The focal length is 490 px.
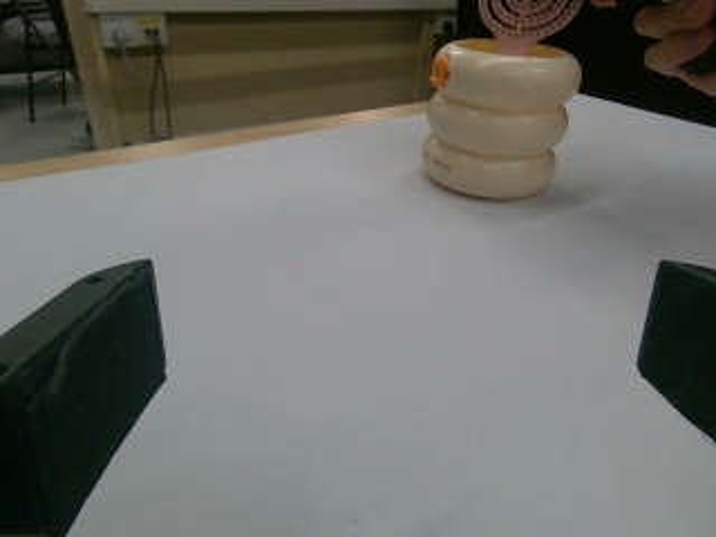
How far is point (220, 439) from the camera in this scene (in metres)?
0.174

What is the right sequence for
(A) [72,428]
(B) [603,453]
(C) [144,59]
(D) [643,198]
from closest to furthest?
(A) [72,428] < (B) [603,453] < (D) [643,198] < (C) [144,59]

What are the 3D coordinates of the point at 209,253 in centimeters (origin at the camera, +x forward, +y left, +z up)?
(27.7, 8.6, 0.8)

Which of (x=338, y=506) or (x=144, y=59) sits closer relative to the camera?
(x=338, y=506)

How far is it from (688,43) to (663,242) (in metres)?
0.121

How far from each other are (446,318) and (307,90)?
5.194ft

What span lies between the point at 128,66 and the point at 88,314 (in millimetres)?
1558

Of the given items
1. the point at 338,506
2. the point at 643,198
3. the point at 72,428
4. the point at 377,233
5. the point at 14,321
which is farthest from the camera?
the point at 643,198

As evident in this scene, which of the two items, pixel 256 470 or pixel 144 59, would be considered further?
pixel 144 59

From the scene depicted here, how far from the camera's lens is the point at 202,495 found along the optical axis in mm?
155

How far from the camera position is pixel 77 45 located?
1462mm

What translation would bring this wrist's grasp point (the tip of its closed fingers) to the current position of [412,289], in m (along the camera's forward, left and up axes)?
(0.147, -0.021, -0.005)

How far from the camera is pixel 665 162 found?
450 mm

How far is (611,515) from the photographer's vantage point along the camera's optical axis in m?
0.158

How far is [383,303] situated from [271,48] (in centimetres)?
151.2

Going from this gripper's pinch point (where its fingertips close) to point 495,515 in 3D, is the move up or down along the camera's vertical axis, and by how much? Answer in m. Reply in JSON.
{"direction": "down", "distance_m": 0.073}

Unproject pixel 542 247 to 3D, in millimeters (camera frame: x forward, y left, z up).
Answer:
(305, -115, 13)

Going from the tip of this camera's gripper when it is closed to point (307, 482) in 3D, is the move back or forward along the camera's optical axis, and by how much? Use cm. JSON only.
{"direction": "forward", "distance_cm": 4.9}

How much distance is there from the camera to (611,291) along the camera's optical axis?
0.267 metres

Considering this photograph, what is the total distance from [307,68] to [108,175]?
140.9 cm

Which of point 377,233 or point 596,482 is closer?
point 596,482

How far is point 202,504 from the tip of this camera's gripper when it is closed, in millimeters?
98

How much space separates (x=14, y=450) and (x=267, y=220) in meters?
0.267

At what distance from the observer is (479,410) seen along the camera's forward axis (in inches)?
7.58

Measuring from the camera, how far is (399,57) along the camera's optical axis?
5.920 ft

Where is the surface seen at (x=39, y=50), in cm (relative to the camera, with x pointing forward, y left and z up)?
(279.2, 188.5, 129.1)

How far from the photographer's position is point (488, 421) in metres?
0.188
